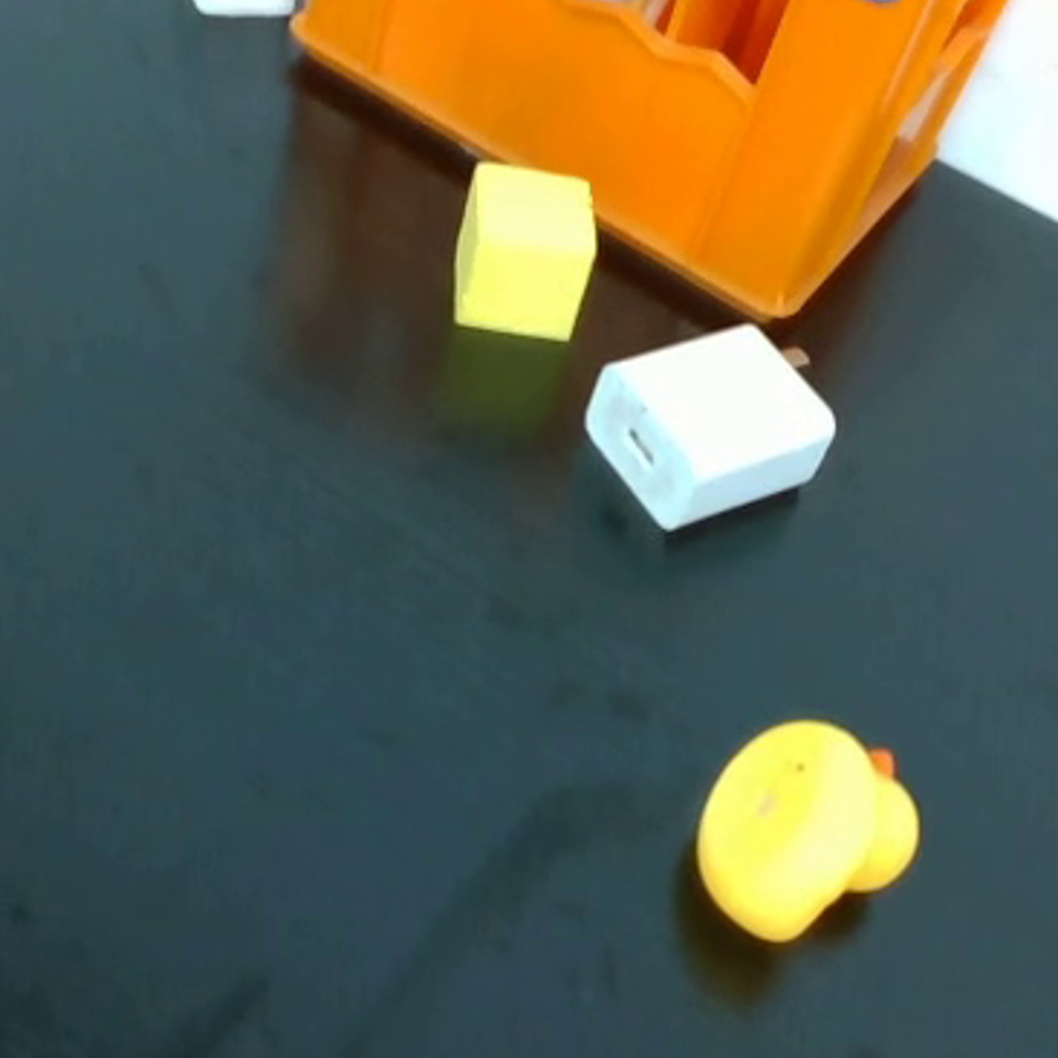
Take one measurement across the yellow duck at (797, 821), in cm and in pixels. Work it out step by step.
Actual span ≈ 4.1 cm
Edge pixels: (752, 742), (840, 895)
Span in pixels = sqrt((840 - 752)^2 + (895 - 742)^2) = 177 px
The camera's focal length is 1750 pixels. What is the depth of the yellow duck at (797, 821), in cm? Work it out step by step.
Distance from the camera = focal length * actual span / span in pixels = 1750 * 4.1 / 177 = 40.5 cm
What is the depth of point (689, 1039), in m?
0.383
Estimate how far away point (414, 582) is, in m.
0.448
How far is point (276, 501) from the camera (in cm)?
45.5
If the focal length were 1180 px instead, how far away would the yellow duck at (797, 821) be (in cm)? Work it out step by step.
Distance from the camera = focal length * actual span / span in pixels = 1180 * 4.1 / 177 = 27.3 cm
